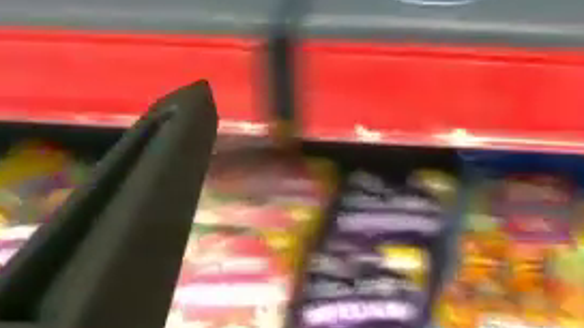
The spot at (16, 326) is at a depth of 8.4 cm.
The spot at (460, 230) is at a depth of 64.9 cm.
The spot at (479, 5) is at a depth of 27.3 cm.
